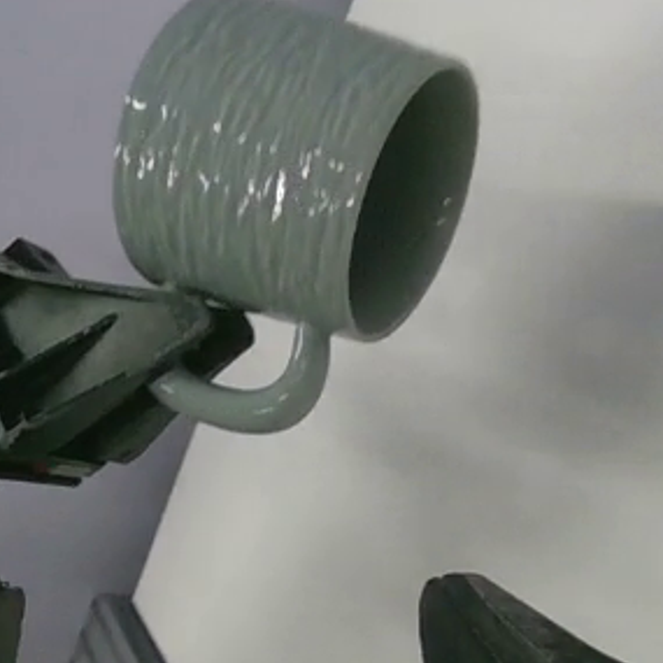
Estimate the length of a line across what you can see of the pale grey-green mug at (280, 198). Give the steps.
Actual size ~ 12.8 cm
Edges: (213, 425), (333, 19)
Size in pixels = sqrt((333 - 213)**2 + (425 - 19)**2) = 423 px
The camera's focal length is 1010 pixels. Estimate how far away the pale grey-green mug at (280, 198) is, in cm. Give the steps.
Depth = focal length * actual size / size in pixels = 1010 * 12.8 / 423 = 30.6 cm
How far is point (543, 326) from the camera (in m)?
0.419
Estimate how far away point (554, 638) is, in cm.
11.0
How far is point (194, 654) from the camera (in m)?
0.647
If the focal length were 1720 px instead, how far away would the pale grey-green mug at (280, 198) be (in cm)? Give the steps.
Depth = focal length * actual size / size in pixels = 1720 * 12.8 / 423 = 52.0 cm
